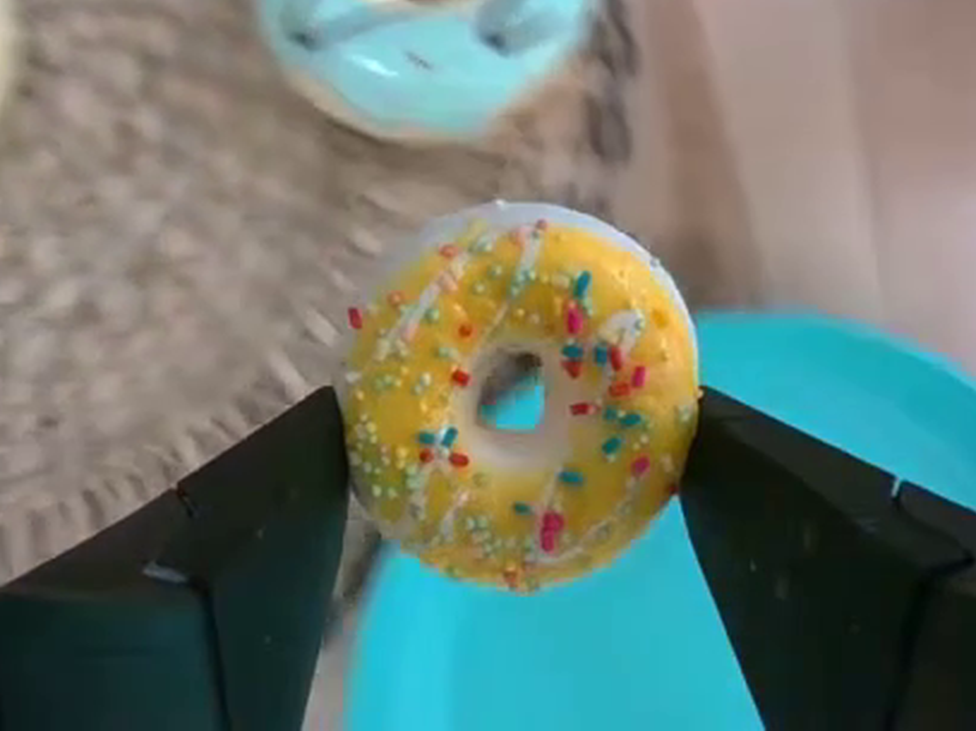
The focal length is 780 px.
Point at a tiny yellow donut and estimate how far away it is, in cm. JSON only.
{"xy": [519, 279], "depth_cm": 9.3}
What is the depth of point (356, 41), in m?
0.177
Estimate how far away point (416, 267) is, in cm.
9.5
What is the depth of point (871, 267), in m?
0.217
